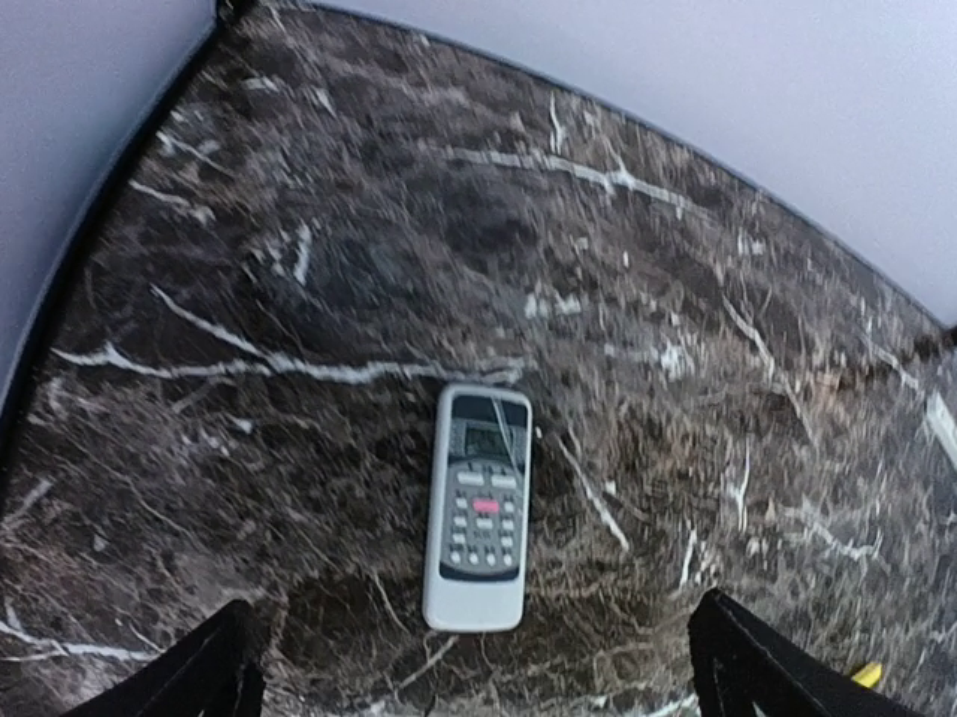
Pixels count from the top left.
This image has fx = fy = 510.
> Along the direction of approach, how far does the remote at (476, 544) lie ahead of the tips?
Around 13.3 centimetres forward.
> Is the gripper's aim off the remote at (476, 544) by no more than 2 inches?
No
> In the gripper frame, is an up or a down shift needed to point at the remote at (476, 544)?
You'd move down.
